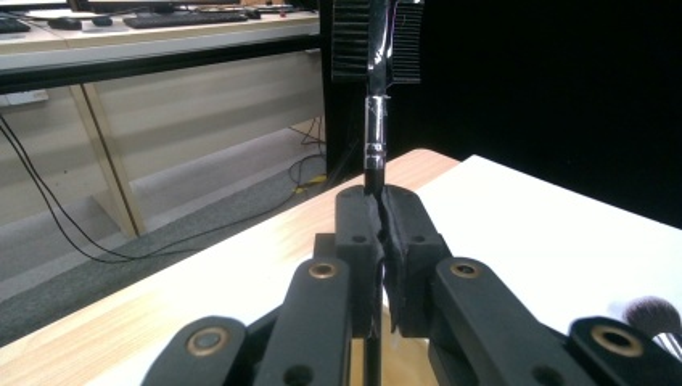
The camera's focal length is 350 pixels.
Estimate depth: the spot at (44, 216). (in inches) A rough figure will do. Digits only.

52

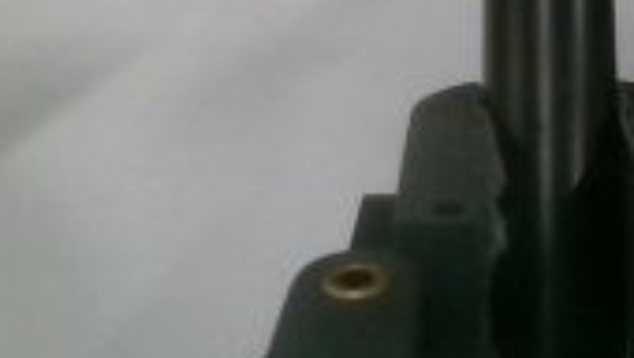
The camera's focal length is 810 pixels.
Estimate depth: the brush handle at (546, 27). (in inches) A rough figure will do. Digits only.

3

